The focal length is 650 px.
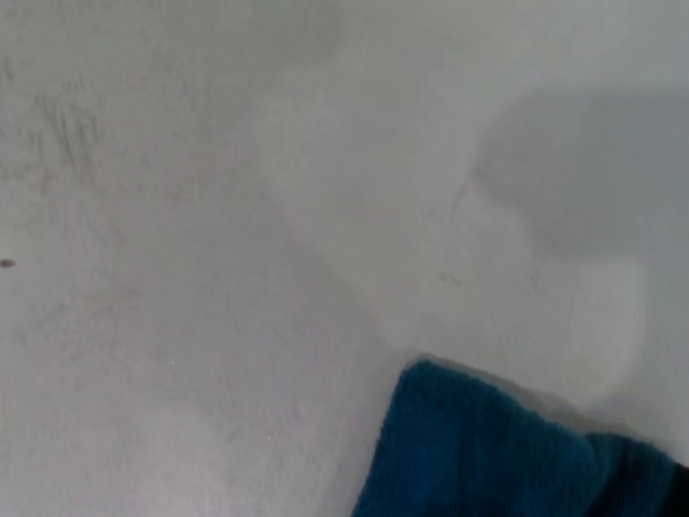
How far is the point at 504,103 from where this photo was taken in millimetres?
214

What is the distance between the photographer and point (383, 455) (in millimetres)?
194

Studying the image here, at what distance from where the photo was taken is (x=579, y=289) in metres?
0.205

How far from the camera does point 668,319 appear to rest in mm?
203

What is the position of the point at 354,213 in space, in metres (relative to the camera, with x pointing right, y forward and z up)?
(0.001, 0.208, 0.015)

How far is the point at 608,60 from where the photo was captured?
8.51 inches

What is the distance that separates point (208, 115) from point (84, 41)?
4.8cm

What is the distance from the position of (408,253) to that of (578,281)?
54 millimetres

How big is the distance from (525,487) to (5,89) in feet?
0.666

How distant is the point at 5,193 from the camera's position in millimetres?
208

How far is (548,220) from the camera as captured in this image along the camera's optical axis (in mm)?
208

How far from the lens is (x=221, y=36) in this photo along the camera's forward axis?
0.711 ft

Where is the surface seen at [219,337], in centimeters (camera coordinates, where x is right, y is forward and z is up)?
(-4.1, 20.1, -2.4)

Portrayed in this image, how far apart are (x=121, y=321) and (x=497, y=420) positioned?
0.386 feet

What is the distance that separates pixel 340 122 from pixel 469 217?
5.2cm

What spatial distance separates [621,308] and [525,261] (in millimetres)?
32

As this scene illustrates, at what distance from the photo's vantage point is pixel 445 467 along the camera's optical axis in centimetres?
19.0

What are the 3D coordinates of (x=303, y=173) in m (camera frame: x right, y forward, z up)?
(-0.016, 0.210, 0.028)
